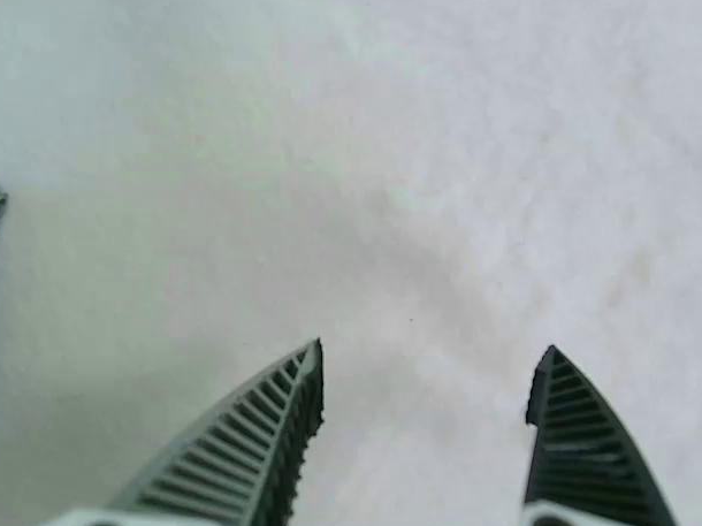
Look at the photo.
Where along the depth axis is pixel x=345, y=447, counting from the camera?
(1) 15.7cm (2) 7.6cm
(1) 15.7cm
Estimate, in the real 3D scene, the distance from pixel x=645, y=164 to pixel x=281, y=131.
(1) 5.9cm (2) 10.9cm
(2) 10.9cm
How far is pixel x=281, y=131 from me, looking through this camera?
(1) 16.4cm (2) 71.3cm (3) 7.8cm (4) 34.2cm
(1) 16.4cm
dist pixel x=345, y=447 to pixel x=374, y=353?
2.9cm
